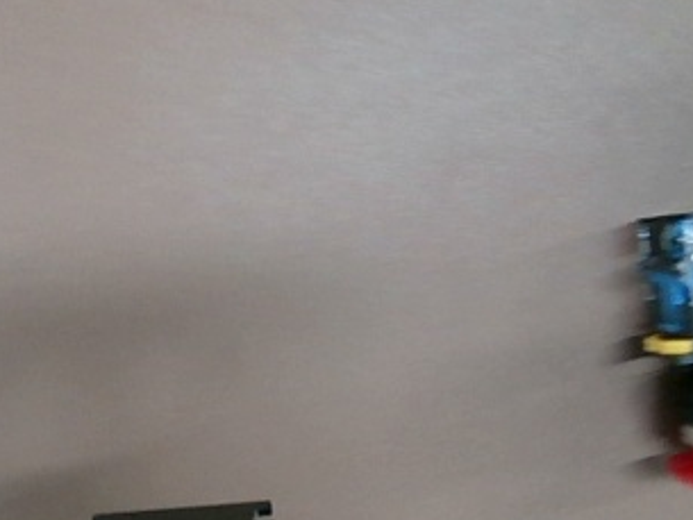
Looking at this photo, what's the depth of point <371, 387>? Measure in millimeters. roughly 257 mm
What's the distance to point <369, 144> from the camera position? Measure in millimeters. roughly 253 mm
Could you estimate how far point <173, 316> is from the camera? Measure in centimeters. roughly 24.9 cm
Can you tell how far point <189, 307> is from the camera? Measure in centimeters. roughly 25.0 cm
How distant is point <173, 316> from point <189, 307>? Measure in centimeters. roughly 0.5 cm
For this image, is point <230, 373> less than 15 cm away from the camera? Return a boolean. false
